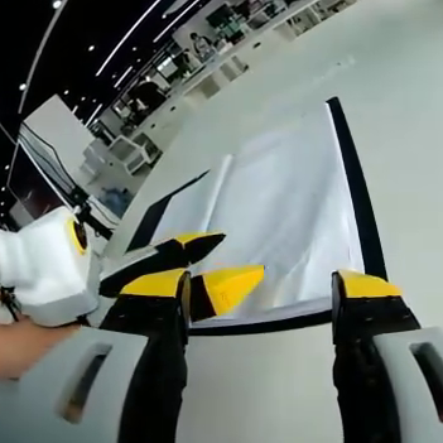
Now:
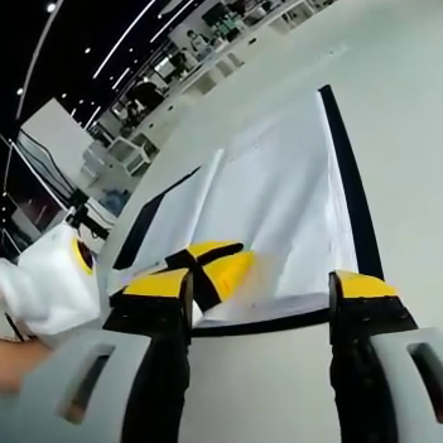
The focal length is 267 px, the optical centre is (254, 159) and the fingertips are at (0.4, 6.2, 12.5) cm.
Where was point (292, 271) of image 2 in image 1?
[300, 276]
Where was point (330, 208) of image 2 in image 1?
[339, 217]
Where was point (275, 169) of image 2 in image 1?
[285, 178]
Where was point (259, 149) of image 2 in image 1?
[269, 158]
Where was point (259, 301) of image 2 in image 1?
[265, 303]
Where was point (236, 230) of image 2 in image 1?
[246, 235]
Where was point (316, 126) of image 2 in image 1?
[325, 137]
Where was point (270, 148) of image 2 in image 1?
[280, 157]
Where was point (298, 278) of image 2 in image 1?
[306, 282]
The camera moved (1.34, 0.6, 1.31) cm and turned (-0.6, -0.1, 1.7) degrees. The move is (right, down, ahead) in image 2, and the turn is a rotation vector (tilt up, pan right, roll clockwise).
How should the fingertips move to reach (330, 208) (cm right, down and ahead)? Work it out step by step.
In image 1: (339, 217)
Lens distortion: too large to triangulate
Estimated depth ~ 18.8 cm
Right of the camera ~ 5.5 cm
Down from the camera ~ 3.6 cm
From the fingertips = (right, down, depth) - fingertips = (5.5, 3.6, 18.8) - (0.4, 6.2, 12.5) = (5.1, -2.6, 6.3) cm
If I closed now, would that point be between the fingertips? no
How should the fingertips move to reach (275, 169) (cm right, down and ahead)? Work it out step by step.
In image 1: (285, 178)
Lens distortion: small
Without the rotation = (285, 178) rotated by (0.6, 0.1, -1.7) degrees = (286, 174)
Shift in x = 286 - 275 = 11 px
Pixels from centre = 286 - 254 = 32 px
Depth = (focal length * move right - pixels from centre * move ahead) / shift = (267 * 1.34 - 32 * 1.31) / 11 = (357.78 - 41.92) / 11 = 315.86 / 11 = 28.7 cm
Right of the camera = (x - centre x) * depth / focal length = (275 - 254) * 28.7 / 267 = 2.3 cm
Down from the camera = (y - centre y) * depth / focal length = (169 - 159) * 28.7 / 267 = 1.1 cm
From the fingertips = (right, down, depth) - fingertips = (2.3, 1.1, 28.7) - (0.4, 6.2, 12.5) = (1.9, -5.1, 16.2) cm
If I closed now, would that point be between the fingertips? no
